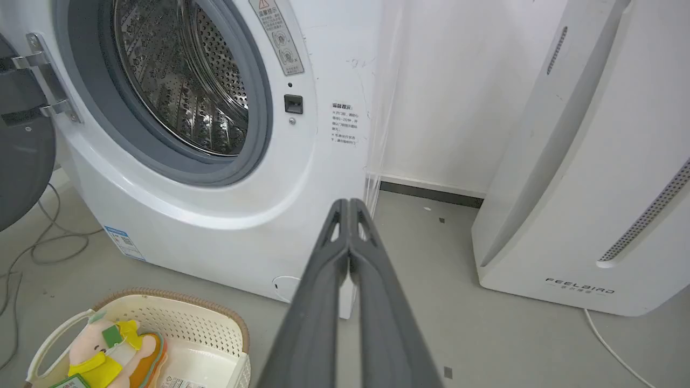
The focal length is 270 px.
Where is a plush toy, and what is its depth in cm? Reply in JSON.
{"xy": [118, 357], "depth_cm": 40.7}
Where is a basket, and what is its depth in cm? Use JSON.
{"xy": [205, 332], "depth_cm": 50.5}
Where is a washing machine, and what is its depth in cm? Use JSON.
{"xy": [197, 98], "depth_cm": 62.2}
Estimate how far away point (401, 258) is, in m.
0.739
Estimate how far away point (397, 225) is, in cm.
84.3
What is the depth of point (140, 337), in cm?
45.5
